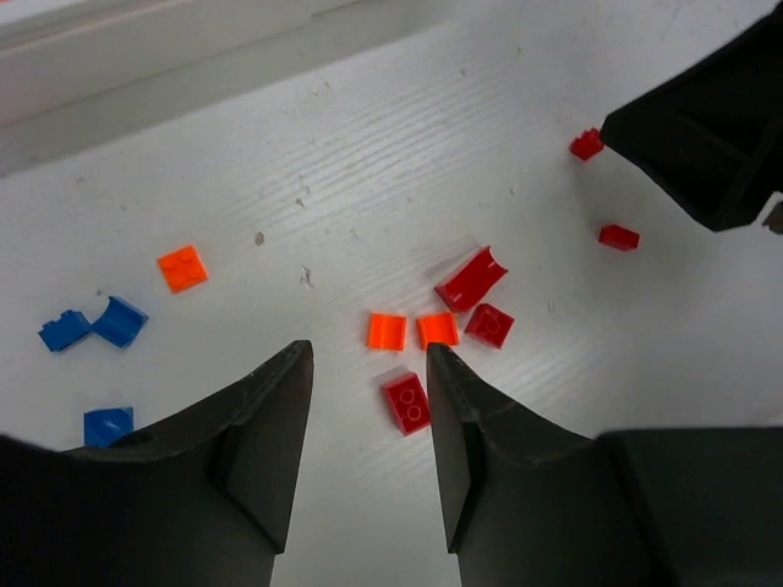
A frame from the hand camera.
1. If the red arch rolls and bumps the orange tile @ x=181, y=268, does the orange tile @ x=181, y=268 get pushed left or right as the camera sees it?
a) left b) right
a) left
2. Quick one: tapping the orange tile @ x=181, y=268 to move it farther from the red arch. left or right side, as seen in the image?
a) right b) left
a) right
